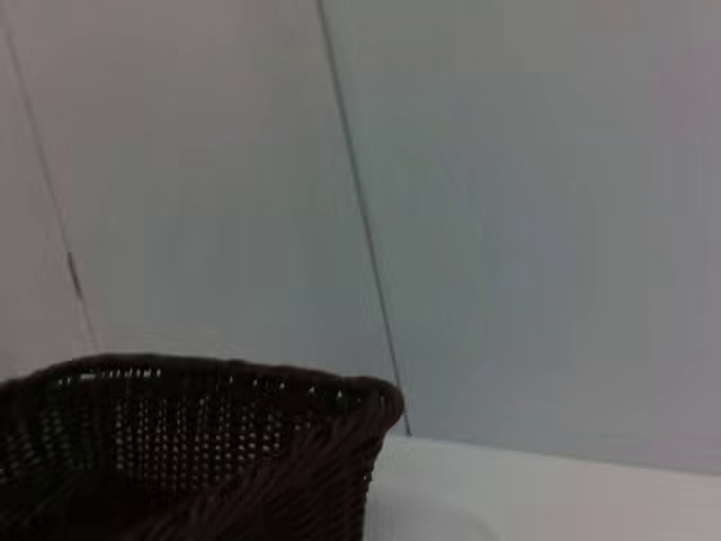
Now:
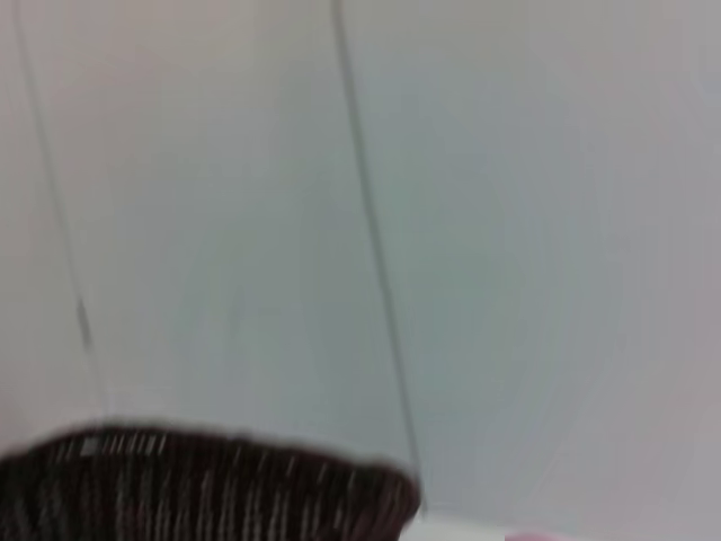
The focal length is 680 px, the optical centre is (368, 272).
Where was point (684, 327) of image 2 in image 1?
[648, 266]
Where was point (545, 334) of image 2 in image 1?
[521, 276]
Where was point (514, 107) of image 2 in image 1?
[492, 58]
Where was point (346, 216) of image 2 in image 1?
[331, 167]
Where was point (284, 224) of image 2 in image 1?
[271, 176]
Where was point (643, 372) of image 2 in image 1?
[611, 309]
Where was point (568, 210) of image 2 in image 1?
[542, 157]
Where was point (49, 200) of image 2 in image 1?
[36, 155]
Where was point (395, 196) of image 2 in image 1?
[379, 146]
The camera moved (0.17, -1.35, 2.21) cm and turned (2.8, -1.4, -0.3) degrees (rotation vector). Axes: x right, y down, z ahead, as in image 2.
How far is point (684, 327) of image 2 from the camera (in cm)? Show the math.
Same point in image 1: (648, 266)
Lens distortion: small
Without the rotation = (648, 266) rotated by (-2.8, 1.4, 0.3) degrees = (668, 301)
Parallax in y = 301 - 327 = -26 px
Pixels from centre = 301 - 272 = 29 px
Depth = (focal length · move down - pixels from centre · move ahead) / parallax = (680 · (-1.35) - 29 · 2.21) / (-26) = (-918 - 64.09) / (-26) = -982.09 / (-26) = 37.8 cm
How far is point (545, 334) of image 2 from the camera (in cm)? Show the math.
Same point in image 1: (521, 276)
Lens distortion: small
Without the rotation = (521, 276) rotated by (-2.8, 1.4, 0.3) degrees = (539, 310)
Parallax in y = 310 - 334 = -24 px
Pixels from centre = 310 - 272 = 38 px
Depth = (focal length · move down - pixels from centre · move ahead) / parallax = (680 · (-1.35) - 38 · 2.21) / (-24) = (-918 - 83.98) / (-24) = -1001.98 / (-24) = 41.7 cm
